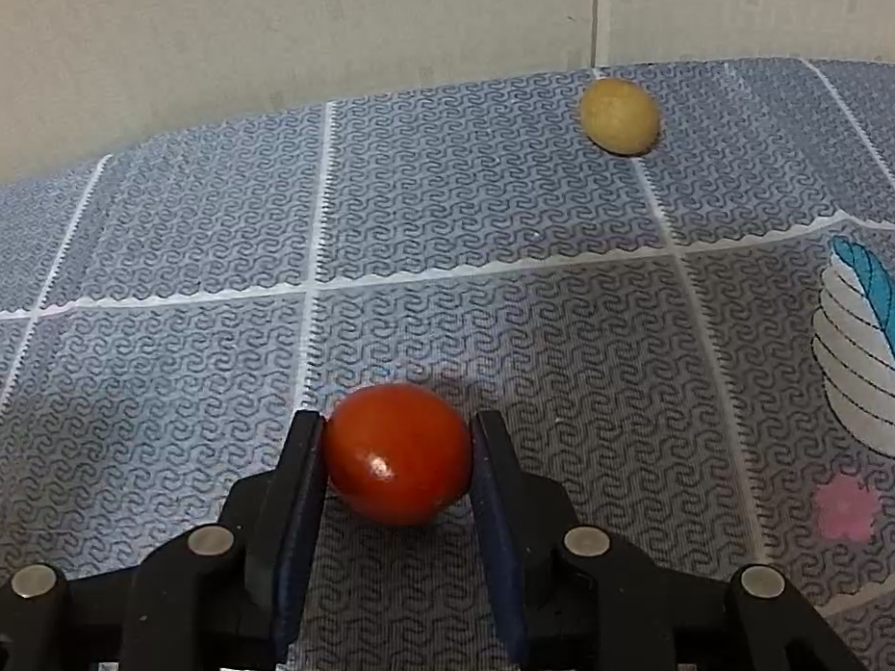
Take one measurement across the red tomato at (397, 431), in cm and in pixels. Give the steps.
Real span ≈ 2.9 cm
Edges: (397, 381), (397, 526)
Span in the image = 526 - 381 = 145 px
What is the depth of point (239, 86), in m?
0.24
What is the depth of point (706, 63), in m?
0.23
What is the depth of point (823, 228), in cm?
16.7
